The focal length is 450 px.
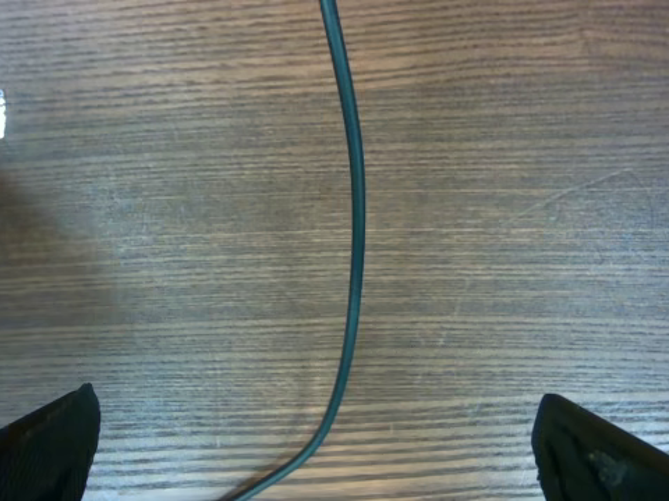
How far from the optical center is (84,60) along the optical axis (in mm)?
162

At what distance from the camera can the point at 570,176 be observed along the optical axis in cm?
16.6

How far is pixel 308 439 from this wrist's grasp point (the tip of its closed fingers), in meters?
0.090

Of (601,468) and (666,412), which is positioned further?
(666,412)

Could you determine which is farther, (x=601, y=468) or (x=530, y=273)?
(x=530, y=273)

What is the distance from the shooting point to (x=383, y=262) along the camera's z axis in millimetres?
169

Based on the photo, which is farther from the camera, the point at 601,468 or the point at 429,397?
the point at 429,397

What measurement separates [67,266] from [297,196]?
0.305 feet

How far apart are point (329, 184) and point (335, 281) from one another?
1.43 inches

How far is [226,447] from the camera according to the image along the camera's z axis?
176 millimetres

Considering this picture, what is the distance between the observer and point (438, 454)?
17.6cm

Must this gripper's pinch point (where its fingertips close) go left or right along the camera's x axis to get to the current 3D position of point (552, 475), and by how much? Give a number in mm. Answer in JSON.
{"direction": "right", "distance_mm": 46}

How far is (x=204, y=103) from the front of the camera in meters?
0.164

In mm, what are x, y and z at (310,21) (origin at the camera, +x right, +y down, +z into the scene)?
(-9, -82, 161)

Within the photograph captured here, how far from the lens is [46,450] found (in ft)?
0.248

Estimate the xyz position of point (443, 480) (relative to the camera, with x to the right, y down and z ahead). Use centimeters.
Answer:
(4.3, 9.0, 17.7)

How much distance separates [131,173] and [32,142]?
0.040 metres

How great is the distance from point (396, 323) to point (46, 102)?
0.155 meters

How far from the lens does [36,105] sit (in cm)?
16.4

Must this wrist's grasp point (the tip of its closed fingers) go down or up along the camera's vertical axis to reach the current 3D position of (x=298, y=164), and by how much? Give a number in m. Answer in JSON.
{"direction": "up", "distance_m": 0.066}

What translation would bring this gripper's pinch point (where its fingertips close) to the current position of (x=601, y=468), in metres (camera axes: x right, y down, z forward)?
(0.047, 0.001, -0.020)

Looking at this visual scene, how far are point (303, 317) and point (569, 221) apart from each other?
10.4 cm

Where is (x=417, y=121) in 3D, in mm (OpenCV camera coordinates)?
(30, -47, 165)

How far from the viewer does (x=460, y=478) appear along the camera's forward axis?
0.581 ft

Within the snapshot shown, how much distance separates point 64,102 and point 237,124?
2.59 inches
